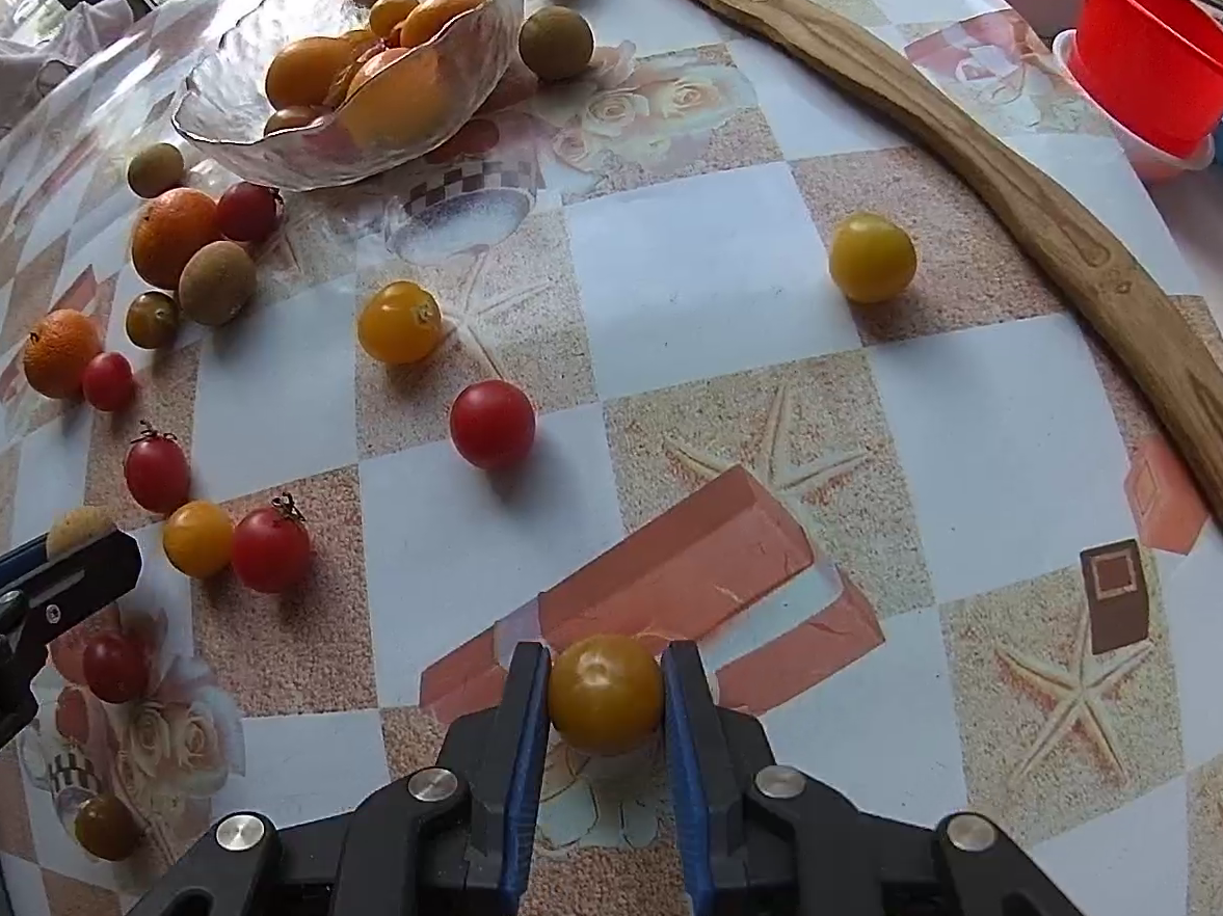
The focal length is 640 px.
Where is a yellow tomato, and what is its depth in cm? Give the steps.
Pixel: (605, 693)
Edge pixels: (606, 632), (606, 754)
Size in the image = 754 − 632 = 122 px
Actual size ≈ 2.2 cm
Depth = focal length × actual size / size in the image = 640 × 2.2 / 122 = 11.5 cm
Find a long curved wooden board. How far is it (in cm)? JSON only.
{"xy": [982, 137], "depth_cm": 13.8}
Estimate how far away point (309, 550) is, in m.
0.151
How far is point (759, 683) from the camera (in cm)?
13.0
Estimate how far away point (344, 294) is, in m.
0.176
